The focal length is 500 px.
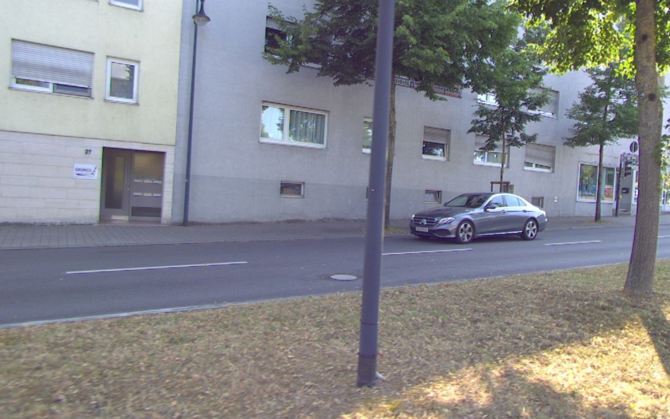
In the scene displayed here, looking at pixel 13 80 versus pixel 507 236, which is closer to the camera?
pixel 13 80

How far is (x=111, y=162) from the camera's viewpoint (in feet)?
53.3

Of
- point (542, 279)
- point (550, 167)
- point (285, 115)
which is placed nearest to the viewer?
point (542, 279)

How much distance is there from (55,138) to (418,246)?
10.2 meters

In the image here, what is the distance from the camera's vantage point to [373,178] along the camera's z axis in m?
3.53

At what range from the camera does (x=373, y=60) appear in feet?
11.4

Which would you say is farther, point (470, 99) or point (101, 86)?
point (470, 99)

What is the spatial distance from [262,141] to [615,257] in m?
11.1

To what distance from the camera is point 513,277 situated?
7339 mm

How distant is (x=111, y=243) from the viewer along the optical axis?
1166 cm

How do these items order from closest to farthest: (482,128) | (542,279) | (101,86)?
(542,279) < (101,86) < (482,128)

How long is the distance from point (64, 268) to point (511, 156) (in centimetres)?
2076

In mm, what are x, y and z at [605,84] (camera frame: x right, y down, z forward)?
(13330, -5907, 24258)

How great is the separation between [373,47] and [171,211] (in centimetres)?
1339

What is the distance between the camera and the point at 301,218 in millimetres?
18122

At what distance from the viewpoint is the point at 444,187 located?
21914mm

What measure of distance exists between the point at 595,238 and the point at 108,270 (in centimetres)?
1354

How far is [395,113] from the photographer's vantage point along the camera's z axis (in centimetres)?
2007

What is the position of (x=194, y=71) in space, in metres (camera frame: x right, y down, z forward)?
(-4.38, -4.14, 15.68)

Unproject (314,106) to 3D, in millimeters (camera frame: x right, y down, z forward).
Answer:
(-729, -3573, 18183)

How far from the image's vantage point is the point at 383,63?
3505 millimetres

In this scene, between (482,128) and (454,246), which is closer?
(454,246)

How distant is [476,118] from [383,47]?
713 inches
